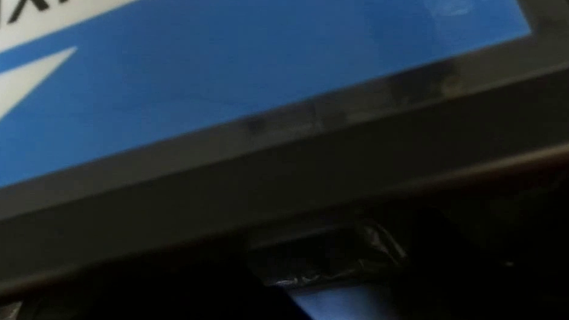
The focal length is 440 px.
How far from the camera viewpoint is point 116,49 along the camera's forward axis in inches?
4.01

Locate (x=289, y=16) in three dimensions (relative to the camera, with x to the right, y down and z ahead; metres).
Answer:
(0.001, -0.030, 0.094)

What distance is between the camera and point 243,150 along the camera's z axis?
0.09 meters

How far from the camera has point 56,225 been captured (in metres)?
0.09

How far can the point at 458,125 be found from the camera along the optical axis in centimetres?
8.0

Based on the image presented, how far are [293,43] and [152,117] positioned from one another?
0.111 feet

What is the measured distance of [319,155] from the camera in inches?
3.30

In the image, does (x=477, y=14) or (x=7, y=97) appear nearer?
(x=477, y=14)

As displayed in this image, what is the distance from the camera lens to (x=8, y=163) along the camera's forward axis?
0.10 meters

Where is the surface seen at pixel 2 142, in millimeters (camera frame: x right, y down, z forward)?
(-68, -4, 101)

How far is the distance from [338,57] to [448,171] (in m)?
0.03

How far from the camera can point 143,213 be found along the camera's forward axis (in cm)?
8.8

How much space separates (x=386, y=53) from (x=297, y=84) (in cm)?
1.8

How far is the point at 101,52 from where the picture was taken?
10.3 centimetres

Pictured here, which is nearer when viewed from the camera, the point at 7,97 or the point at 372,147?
the point at 372,147

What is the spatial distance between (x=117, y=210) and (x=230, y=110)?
3.1 cm

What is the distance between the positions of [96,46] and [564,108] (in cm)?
9.7

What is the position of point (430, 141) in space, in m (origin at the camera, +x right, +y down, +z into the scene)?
(0.025, -0.003, 0.080)

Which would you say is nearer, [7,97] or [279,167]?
[279,167]

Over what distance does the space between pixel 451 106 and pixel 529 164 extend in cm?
1.6

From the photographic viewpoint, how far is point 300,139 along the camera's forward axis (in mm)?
85
